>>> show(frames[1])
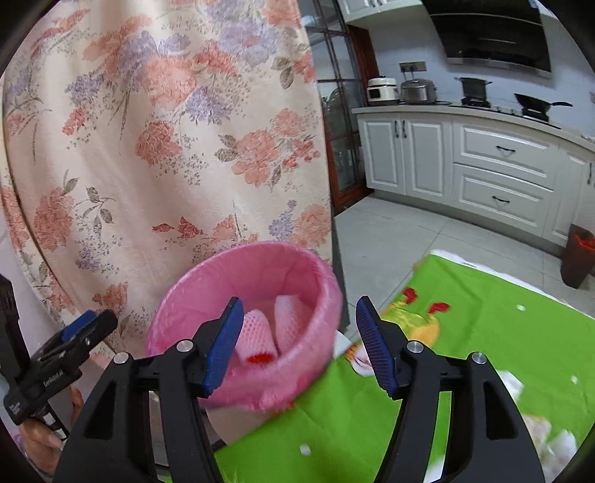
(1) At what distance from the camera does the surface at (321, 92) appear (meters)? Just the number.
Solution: 1.553
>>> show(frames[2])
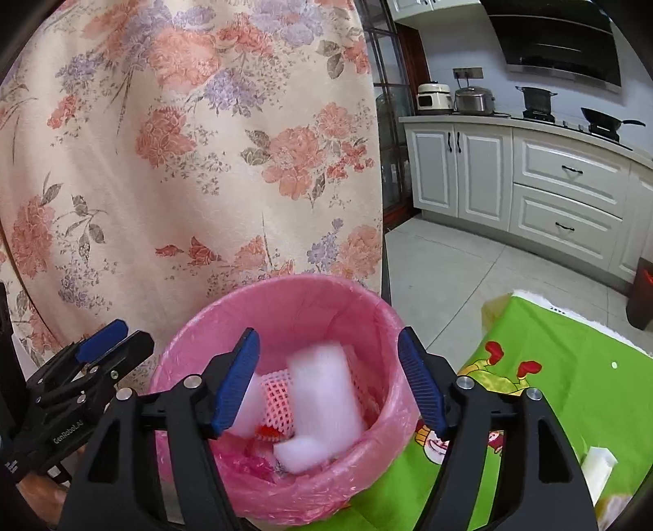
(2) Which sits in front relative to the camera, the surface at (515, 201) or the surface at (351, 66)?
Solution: surface at (351, 66)
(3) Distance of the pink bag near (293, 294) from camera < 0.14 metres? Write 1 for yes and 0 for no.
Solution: 0
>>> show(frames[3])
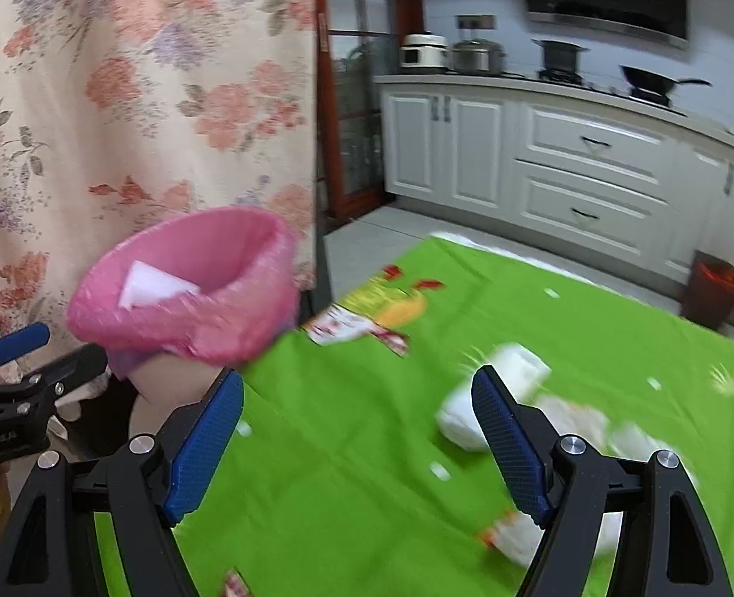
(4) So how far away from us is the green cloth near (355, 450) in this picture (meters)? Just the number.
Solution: 0.225
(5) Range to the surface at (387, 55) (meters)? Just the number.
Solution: 1.867
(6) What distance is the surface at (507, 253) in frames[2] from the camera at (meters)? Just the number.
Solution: 1.266
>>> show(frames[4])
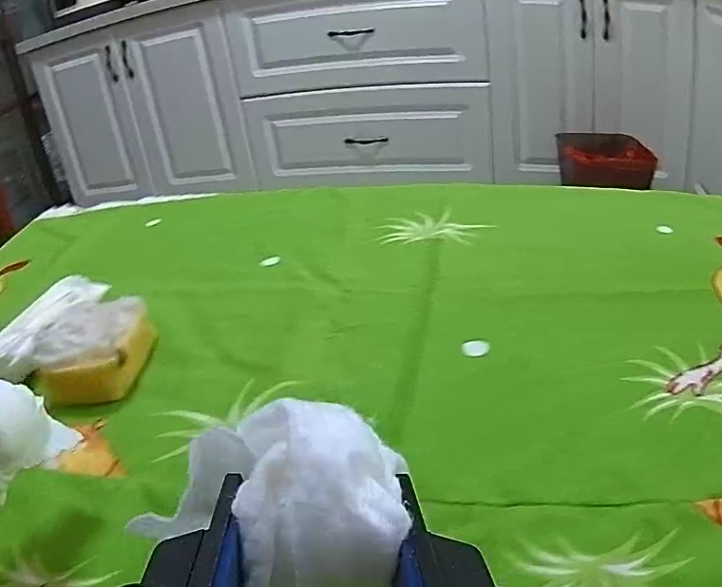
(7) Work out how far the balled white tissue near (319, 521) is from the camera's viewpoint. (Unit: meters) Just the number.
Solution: 0.098
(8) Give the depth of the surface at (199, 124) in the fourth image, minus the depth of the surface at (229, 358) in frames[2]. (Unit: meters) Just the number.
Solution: 1.662
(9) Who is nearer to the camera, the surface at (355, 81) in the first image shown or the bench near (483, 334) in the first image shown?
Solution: bench near (483, 334) in the first image shown
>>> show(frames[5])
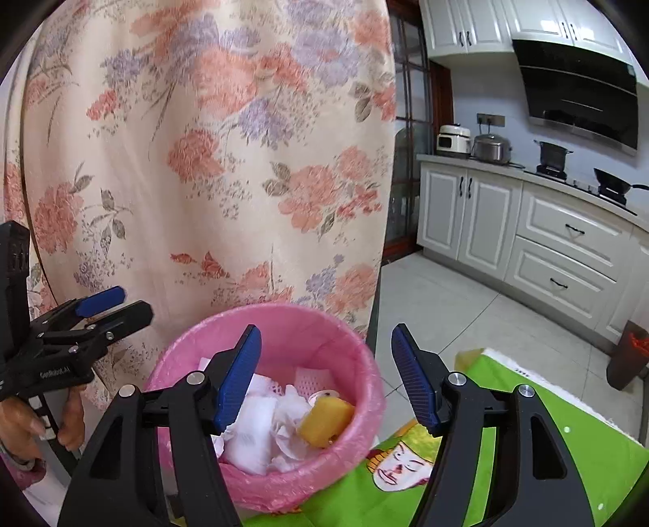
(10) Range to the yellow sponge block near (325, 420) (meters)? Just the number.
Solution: 0.199
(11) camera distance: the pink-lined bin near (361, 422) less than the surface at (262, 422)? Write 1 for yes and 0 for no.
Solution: 1
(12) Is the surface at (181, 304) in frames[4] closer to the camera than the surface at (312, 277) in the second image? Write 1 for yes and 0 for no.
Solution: 0
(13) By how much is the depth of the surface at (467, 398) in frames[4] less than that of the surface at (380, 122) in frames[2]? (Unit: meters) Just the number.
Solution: 1.361
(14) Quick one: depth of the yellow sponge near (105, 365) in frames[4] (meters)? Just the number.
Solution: 0.271
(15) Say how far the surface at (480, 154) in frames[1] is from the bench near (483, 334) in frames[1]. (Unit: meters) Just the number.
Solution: 1.341
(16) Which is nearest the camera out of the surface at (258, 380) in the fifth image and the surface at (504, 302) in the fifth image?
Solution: surface at (258, 380) in the fifth image
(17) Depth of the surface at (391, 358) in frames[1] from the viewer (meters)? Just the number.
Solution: 0.072
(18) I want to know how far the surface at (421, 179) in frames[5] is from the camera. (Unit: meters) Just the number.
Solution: 1.617
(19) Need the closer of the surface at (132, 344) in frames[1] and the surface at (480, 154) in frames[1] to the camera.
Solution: surface at (132, 344) in frames[1]
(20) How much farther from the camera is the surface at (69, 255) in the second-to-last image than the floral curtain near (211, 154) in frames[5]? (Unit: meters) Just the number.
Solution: 0.184
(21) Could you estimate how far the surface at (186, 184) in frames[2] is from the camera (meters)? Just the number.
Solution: 0.245
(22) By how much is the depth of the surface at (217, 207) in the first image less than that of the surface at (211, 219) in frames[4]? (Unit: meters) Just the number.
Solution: 0.086
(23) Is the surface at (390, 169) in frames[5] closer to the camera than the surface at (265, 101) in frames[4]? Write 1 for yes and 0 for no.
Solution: 1
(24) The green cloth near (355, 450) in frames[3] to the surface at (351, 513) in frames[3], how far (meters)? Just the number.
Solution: 0.047
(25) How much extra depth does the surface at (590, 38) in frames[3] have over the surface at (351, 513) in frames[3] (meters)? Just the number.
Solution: 1.020
